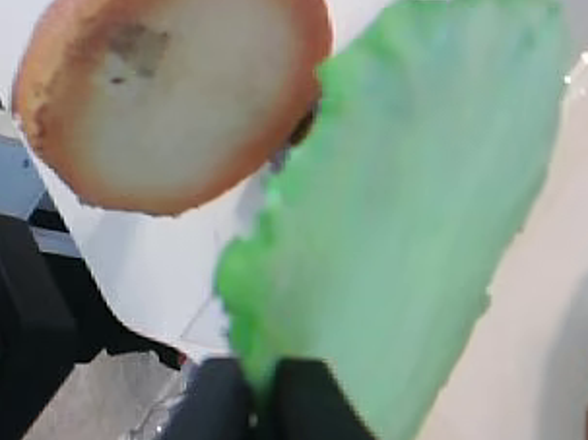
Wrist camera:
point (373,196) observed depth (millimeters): 143
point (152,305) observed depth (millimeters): 360
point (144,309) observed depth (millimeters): 362
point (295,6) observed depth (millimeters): 281
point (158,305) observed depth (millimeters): 358
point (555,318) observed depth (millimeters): 249
